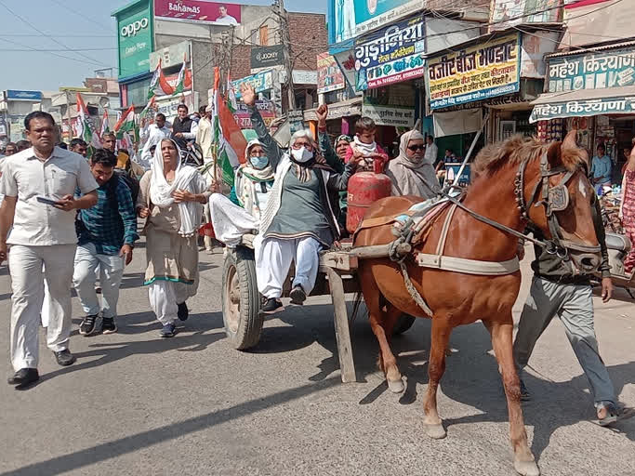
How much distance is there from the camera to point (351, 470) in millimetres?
3371

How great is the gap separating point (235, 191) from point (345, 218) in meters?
1.45

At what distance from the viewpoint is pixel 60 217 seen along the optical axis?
16.2 ft

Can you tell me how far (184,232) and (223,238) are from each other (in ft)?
2.07

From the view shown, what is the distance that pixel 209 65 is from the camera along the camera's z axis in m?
35.7

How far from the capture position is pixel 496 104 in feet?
43.6

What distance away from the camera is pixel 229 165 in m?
6.46

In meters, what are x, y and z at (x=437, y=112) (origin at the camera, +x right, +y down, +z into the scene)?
(3.00, -3.13, 14.81)

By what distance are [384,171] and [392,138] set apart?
1534 centimetres

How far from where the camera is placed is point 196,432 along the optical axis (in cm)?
387

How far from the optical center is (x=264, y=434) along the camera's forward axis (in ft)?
12.6

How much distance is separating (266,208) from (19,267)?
2.07m

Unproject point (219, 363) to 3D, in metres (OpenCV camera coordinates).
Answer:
(-0.88, 1.12, 5.28)

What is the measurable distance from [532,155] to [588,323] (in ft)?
4.51

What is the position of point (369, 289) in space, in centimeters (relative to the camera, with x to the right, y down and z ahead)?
(43, 42, 485)

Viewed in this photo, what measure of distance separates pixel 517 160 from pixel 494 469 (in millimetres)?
1797

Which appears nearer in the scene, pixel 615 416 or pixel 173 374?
pixel 615 416

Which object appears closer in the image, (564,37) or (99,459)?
(99,459)

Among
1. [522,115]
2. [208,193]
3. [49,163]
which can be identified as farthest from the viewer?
[522,115]

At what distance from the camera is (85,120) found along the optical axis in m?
15.7

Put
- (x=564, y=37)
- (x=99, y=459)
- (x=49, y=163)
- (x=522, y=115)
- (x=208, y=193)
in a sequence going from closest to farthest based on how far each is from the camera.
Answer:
(x=99, y=459) → (x=49, y=163) → (x=208, y=193) → (x=564, y=37) → (x=522, y=115)

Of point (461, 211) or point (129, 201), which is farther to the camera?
point (129, 201)

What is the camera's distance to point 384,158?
212 inches
